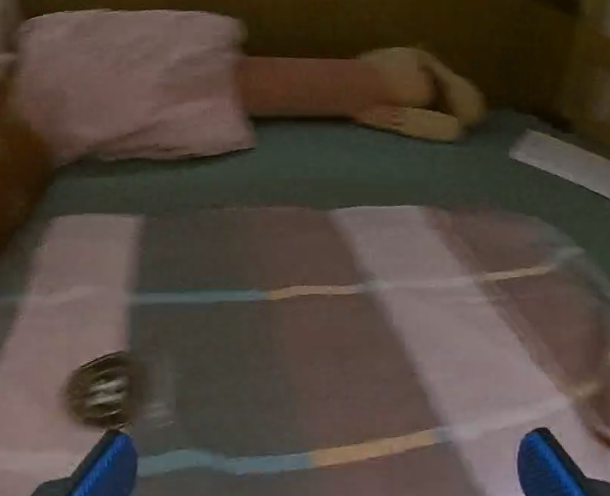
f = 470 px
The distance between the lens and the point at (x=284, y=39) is 1314 mm.
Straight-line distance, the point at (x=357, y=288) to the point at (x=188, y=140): 462 mm.
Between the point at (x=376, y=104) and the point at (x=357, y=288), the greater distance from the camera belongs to the point at (x=376, y=104).
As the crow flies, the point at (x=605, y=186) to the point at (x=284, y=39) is 998 mm.
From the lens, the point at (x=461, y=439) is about 351 mm away.
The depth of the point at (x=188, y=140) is 811 mm.
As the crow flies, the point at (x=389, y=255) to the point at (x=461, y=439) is 285 mm.
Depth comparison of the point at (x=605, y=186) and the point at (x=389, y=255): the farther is the point at (x=605, y=186).
